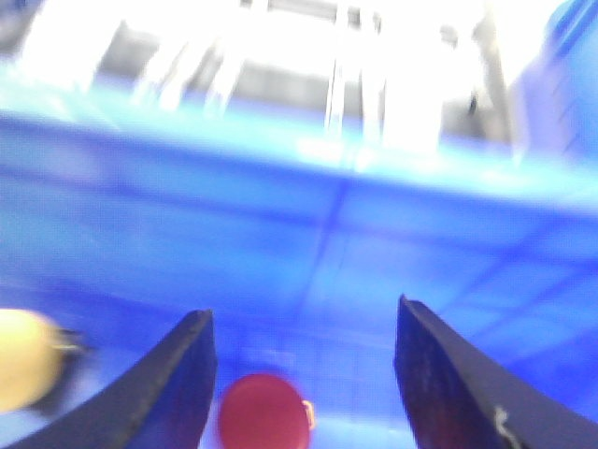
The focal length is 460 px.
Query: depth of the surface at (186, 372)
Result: 9.2 cm
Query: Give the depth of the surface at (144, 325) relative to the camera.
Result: 26.5 cm
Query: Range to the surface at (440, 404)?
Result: 8.7 cm
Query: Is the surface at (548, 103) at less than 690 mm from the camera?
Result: yes
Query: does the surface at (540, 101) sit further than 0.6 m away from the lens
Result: no
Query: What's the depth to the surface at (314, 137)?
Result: 14.8 cm
